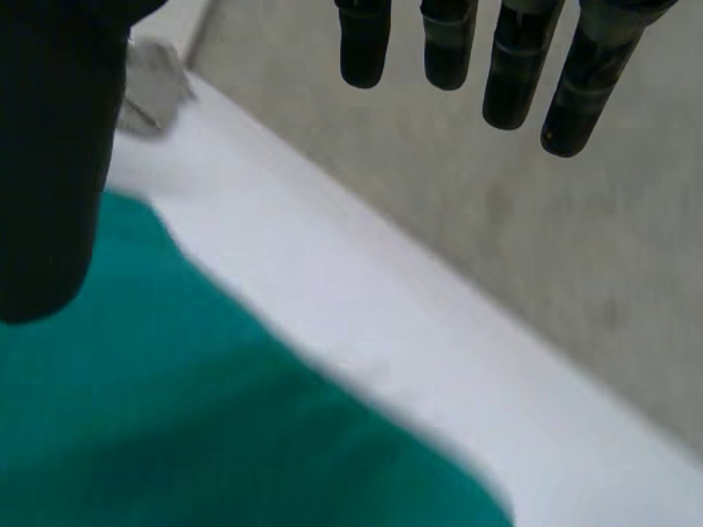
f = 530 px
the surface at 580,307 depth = 0.608 m
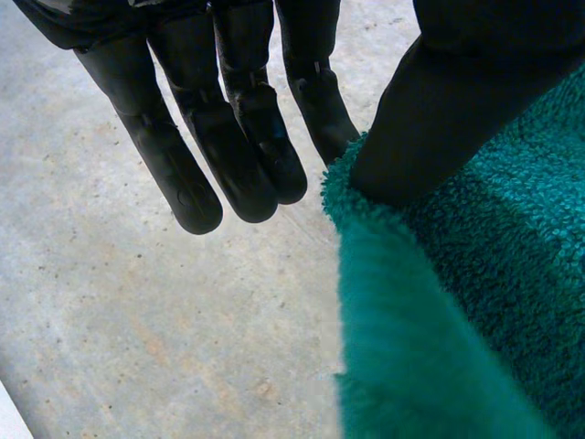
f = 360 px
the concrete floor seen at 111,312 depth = 0.646 m
